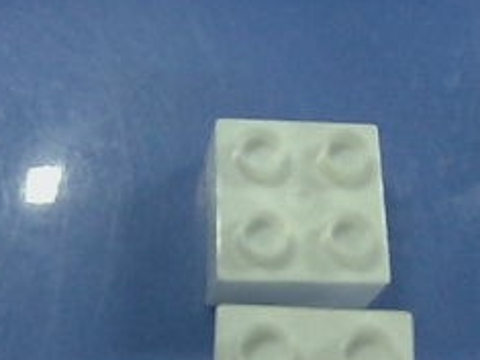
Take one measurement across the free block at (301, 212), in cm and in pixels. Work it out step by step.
Real size ≈ 3.3 cm
Edges: (209, 212), (385, 212)
Size in pixels = 385 − 209 = 176 px
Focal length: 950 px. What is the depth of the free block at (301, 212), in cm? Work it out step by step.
Distance from the camera = focal length × real size ÷ size in pixels = 950 × 3.3 ÷ 176 = 17.8 cm
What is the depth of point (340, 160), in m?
0.18
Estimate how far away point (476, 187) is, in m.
0.20
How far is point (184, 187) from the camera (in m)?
0.20
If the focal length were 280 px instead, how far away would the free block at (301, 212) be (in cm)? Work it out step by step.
Distance from the camera = focal length × real size ÷ size in pixels = 280 × 3.3 ÷ 176 = 5.2 cm
